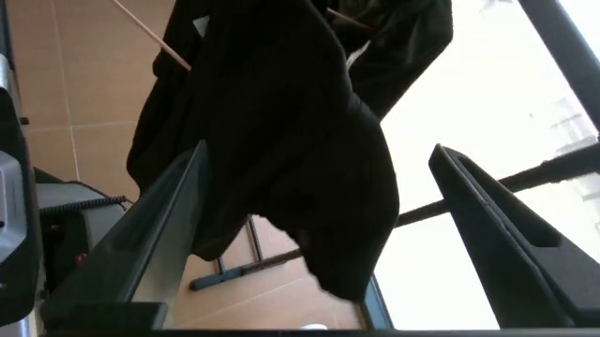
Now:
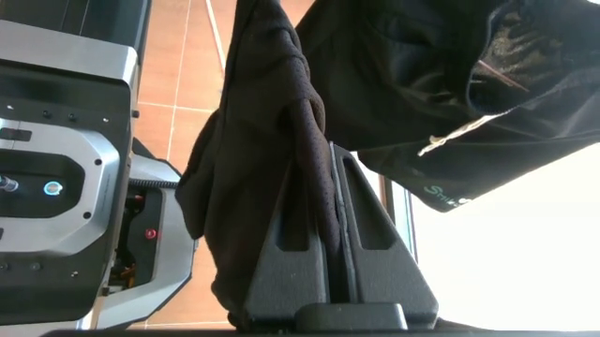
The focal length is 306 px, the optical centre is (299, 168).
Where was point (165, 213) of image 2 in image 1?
[91, 234]
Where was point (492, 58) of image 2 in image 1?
[345, 9]
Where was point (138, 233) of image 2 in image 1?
[65, 265]
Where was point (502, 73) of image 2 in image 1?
[355, 19]
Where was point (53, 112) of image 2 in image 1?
out of view
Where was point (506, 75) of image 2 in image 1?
[358, 20]
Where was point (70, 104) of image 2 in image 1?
out of view
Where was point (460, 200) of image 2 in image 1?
hidden
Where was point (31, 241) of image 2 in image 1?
out of view
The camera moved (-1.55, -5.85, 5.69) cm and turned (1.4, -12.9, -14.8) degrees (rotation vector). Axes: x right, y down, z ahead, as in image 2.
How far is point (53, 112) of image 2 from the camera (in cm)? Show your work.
In image 1: out of view, so can't triangulate
Depth ≈ 38.6 cm
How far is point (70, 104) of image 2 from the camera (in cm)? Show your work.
In image 1: out of view, so can't triangulate
Depth ≈ 39.4 cm
